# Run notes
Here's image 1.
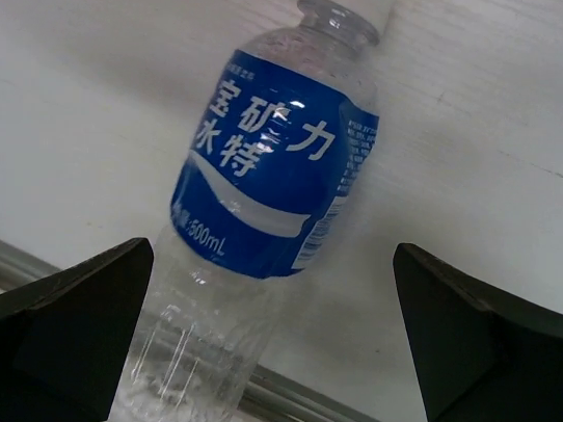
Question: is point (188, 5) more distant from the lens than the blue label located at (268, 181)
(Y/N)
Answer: Y

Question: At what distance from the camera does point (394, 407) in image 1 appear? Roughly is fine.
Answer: roughly 22 centimetres

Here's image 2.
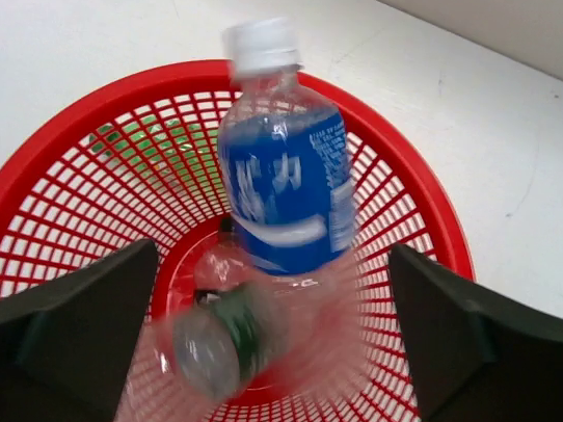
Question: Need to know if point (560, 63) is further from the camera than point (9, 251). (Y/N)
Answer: Y

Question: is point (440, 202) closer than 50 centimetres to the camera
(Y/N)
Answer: Y

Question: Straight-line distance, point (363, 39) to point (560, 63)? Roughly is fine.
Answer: roughly 22 centimetres

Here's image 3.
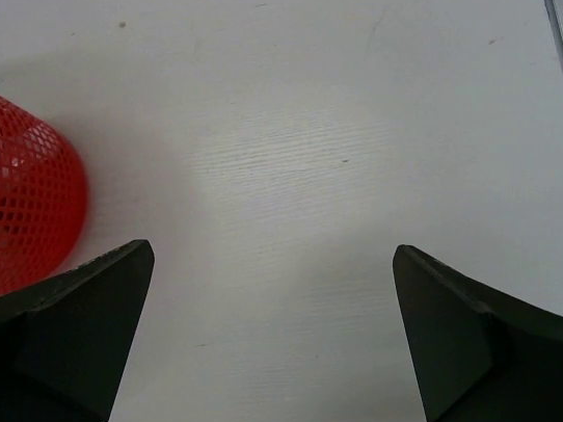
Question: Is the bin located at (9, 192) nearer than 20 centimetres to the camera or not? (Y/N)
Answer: N

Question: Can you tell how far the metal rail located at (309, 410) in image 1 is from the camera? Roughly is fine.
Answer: roughly 23 centimetres

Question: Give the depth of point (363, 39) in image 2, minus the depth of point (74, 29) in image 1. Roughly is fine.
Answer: 28 centimetres

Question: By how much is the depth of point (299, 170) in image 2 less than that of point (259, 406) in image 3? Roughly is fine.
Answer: 15 centimetres

